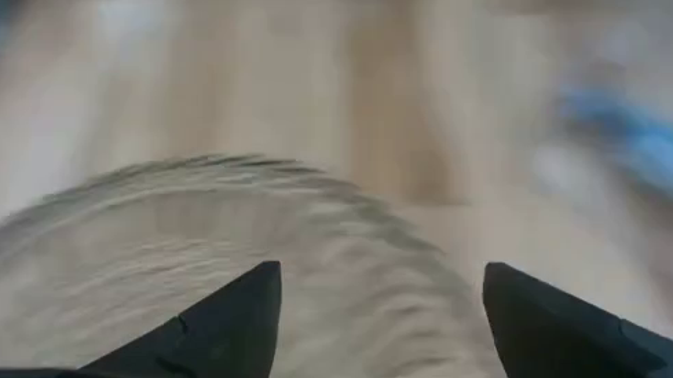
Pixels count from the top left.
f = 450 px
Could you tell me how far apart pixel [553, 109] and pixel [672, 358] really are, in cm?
~29.6 centimetres
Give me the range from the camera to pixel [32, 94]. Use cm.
~37.4 centimetres
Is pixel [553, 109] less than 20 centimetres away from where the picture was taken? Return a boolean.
false
